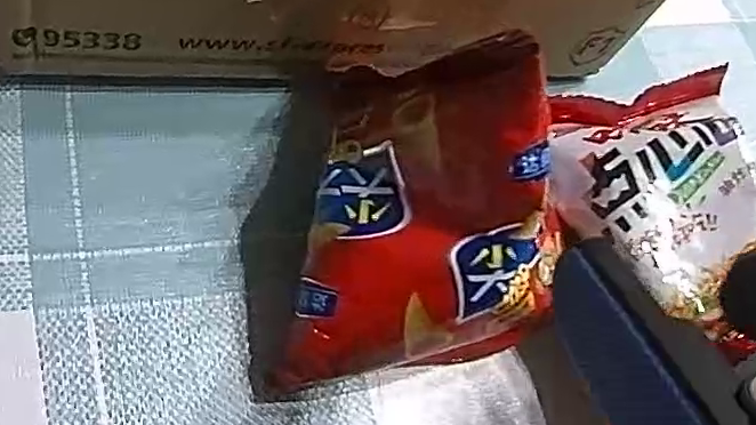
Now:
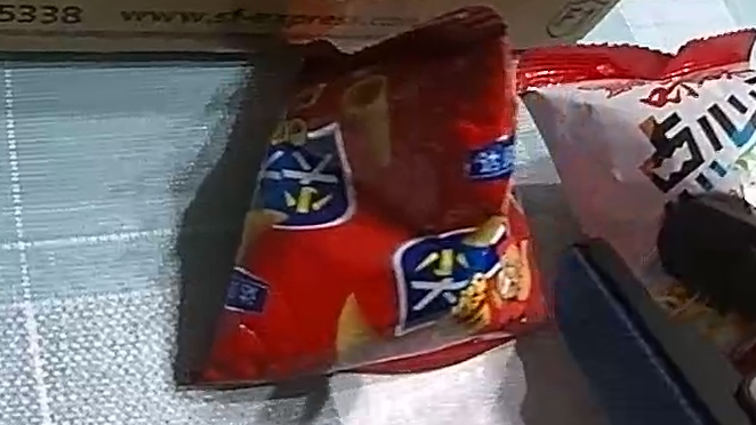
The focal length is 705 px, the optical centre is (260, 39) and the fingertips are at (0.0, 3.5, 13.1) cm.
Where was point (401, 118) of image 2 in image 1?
[447, 132]
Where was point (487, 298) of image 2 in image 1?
[531, 287]
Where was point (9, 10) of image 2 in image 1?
[75, 37]
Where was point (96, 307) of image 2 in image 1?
[151, 312]
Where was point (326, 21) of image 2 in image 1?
[366, 49]
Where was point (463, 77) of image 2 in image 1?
[502, 92]
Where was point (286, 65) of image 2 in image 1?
[323, 91]
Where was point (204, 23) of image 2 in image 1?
[255, 50]
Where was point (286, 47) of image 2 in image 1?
[325, 74]
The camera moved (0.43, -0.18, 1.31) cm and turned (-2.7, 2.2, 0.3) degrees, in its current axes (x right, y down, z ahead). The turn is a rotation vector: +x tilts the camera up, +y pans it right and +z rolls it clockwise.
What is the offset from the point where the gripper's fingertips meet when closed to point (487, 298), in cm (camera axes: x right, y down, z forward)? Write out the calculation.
Same point in image 1: (531, 287)
Lens distortion: too large to triangulate
Depth by eye ~ 12.3 cm
Right of the camera ~ 4.3 cm
Down from the camera ~ 4.9 cm
Offset = (right, down, depth) - fingertips = (4.3, 4.9, 12.3) - (0.0, 3.5, 13.1) = (4.3, 1.4, -0.8) cm
Between the fingers? maybe
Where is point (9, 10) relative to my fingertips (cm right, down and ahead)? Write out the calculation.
Same point in image 1: (75, 37)
Lens distortion: too large to triangulate
Depth by eye ~ 14.3 cm
Right of the camera ~ -5.3 cm
Down from the camera ~ -0.6 cm
Offset = (right, down, depth) - fingertips = (-5.3, -0.6, 14.3) - (0.0, 3.5, 13.1) = (-5.3, -4.1, 1.2) cm
Between the fingers? no
